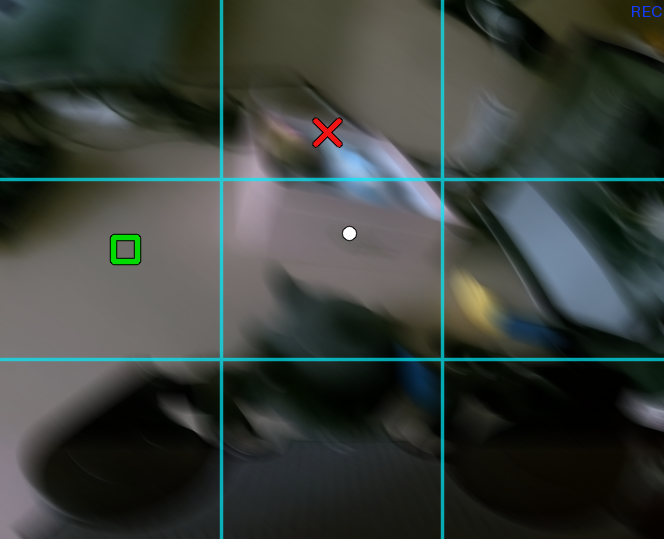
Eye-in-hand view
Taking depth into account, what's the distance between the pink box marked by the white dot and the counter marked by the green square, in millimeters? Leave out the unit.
189

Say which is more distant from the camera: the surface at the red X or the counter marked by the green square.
surface at the red X

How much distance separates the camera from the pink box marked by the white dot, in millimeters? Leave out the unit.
266

